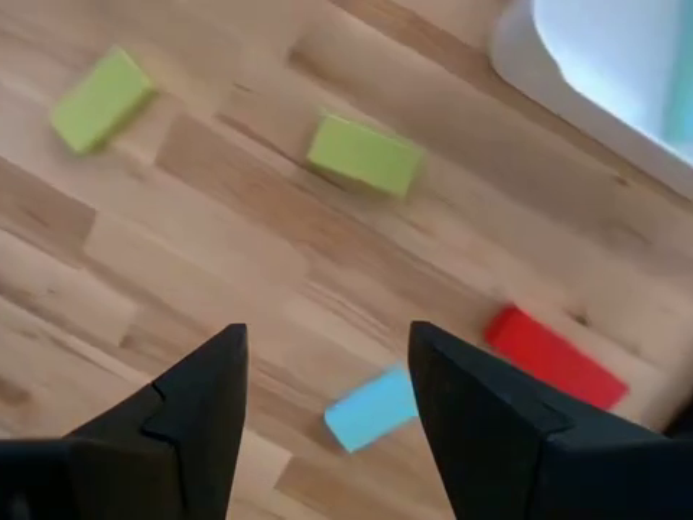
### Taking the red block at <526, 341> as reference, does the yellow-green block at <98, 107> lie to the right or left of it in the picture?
left

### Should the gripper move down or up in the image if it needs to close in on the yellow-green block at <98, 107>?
up

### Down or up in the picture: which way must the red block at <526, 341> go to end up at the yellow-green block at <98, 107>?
up

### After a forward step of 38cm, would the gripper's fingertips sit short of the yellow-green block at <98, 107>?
no

